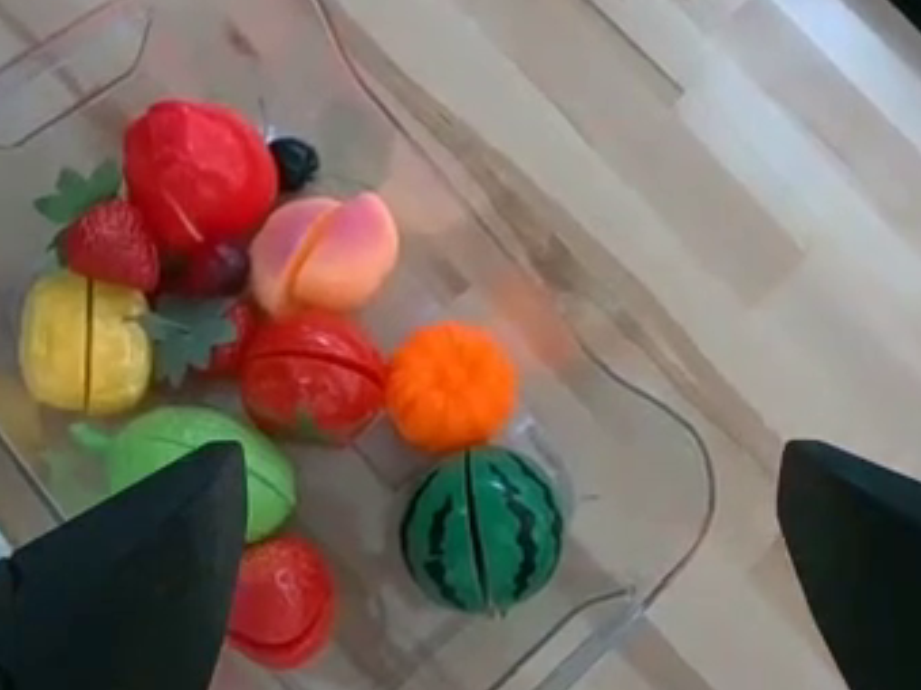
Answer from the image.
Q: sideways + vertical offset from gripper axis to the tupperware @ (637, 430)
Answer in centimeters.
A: To line the gripper up with the tupperware @ (637, 430) in its own frame, it should move 6.8 centimeters to the right and 12.2 centimeters down.
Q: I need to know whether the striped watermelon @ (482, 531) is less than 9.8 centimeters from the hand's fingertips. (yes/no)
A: no
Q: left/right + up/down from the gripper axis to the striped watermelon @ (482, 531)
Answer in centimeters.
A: To line the gripper up with the striped watermelon @ (482, 531) in its own frame, it should move 0.2 centimeters to the left and 11.8 centimeters down.
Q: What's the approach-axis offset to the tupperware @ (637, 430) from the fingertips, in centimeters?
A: The axial distance from the jaws to the tupperware @ (637, 430) is 25.3 centimeters.
